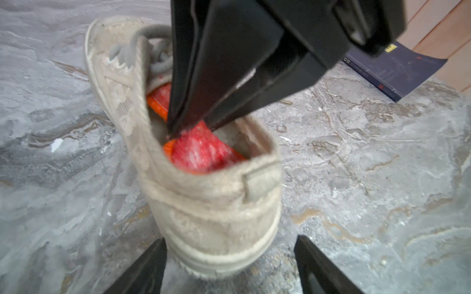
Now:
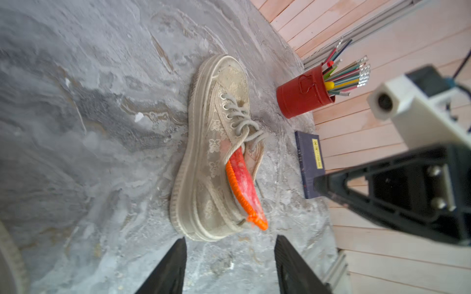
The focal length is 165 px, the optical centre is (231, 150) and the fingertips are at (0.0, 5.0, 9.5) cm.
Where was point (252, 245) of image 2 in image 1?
[329, 219]
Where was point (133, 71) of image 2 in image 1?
[38, 104]
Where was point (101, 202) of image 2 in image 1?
[18, 274]
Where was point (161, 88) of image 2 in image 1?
[81, 100]
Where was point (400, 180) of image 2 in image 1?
out of view
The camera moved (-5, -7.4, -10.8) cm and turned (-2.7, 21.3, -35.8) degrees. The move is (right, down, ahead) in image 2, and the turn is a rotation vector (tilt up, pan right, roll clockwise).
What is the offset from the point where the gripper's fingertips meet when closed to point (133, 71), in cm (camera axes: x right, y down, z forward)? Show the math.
Match in image 1: (38, 104)
Lens distortion: small
Corrected for the turn = (38, 104) rotated by (2.7, -21.3, 35.8) degrees = (-87, -169)
Parallax in y = -169 - 71 = -240 px
Pixels from centre = -169 - 150 = -319 px
Depth = (focal length * move down - pixels from centre * move ahead) / parallax = (165 * (-7.4) - (-319) * (-10.8)) / (-240) = (-1221 - 3445.2) / (-240) = -4666.2 / (-240) = 19.4 cm
Right of the camera ≈ -11.5 cm
Down from the camera ≈ -8.8 cm
Offset = (right, down, depth) - fingertips = (-11.5, -8.8, 19.4) - (0.0, 5.0, 9.5) = (-11.5, -13.8, 9.9) cm
Would closing now pinch that exact spot? no
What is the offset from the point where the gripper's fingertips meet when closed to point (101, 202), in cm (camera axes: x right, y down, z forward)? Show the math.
Match in image 1: (18, 274)
Lens distortion: small
Corrected for the turn = (18, 274) rotated by (2.7, -21.3, 35.8) degrees = (-439, 45)
Parallax in x = -439 - 101 = -540 px
Pixels from centre = -439 - 231 = -670 px
Depth = (focal length * move right - pixels from centre * move ahead) / parallax = (165 * (-5) - (-670) * (-10.8)) / (-540) = (-825 - 7236) / (-540) = -8061 / (-540) = 14.9 cm
Right of the camera ≈ -11.7 cm
Down from the camera ≈ 4.4 cm
Offset = (right, down, depth) - fingertips = (-11.7, 4.4, 14.9) - (0.0, 5.0, 9.5) = (-11.7, -0.6, 5.4) cm
Would closing now pinch that exact spot? no
